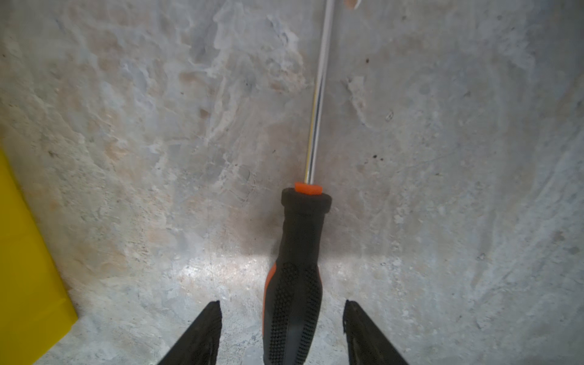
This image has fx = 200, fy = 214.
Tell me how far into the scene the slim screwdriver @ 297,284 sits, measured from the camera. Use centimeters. 10 cm.
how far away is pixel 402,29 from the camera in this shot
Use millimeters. 97 mm.
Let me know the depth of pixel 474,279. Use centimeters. 12 cm.
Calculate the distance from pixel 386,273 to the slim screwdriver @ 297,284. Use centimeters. 6 cm.
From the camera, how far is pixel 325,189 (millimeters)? 114 mm.
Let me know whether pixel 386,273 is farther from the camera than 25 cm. No.
